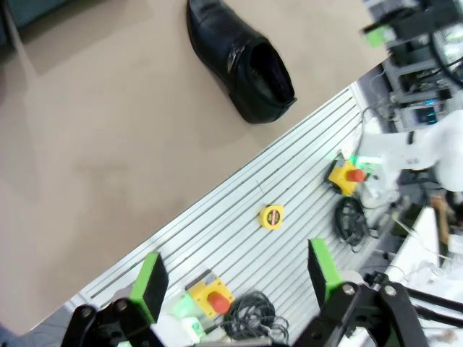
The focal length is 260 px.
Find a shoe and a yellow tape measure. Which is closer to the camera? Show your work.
Shoe: pixel (241, 61), depth ≈ 36.5 cm
Yellow tape measure: pixel (272, 215), depth ≈ 63.2 cm
Comparison: 36.5 < 63.2
Answer: shoe
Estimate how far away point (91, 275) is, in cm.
34.2
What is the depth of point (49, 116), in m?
0.310
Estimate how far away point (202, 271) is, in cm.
57.5
